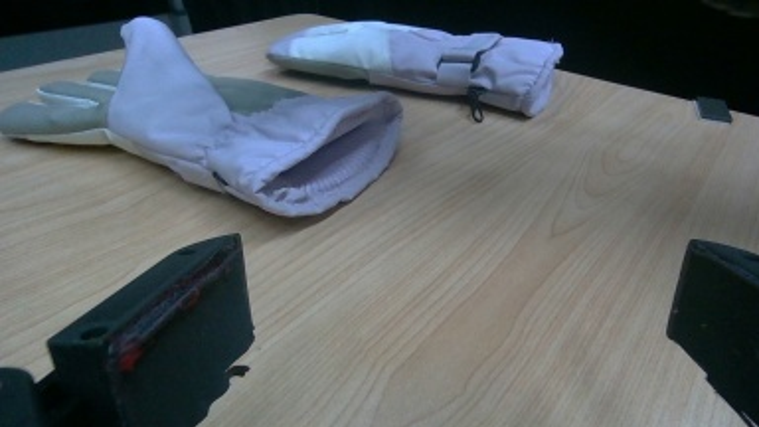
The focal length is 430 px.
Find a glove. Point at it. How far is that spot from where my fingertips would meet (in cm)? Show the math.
Where the fingertips would meet: at (455, 266), depth ≈ 11.4 cm
Glove: at (485, 66), depth ≈ 31.4 cm
Forward = object depth − fingertip depth = 31.4 − 11.4 = 20.0 cm
Right of the fingertips ≈ 3.9 cm
Down from the fingertips ≈ -13.3 cm
Total distance = √(forward² + right² + down²) = √(20.0² + 3.9² + (-13.3)²) = 24.3 cm
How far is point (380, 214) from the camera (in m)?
0.219
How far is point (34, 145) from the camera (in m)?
0.268
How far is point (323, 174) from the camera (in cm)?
21.7
